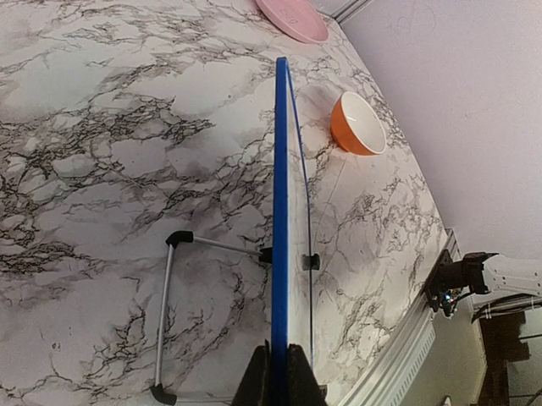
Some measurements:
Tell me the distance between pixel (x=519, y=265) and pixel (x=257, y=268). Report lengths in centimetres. 44.9 cm.
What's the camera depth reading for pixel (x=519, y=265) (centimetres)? 36.6 cm.
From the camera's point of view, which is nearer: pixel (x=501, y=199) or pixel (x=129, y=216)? Pixel (x=129, y=216).
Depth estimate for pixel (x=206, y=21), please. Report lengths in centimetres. 36.7 cm.
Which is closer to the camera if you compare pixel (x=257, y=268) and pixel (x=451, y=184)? Pixel (x=257, y=268).
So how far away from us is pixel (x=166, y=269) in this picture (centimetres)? 23.7 cm.
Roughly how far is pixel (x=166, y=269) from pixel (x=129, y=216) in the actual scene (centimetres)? 5.7 cm.
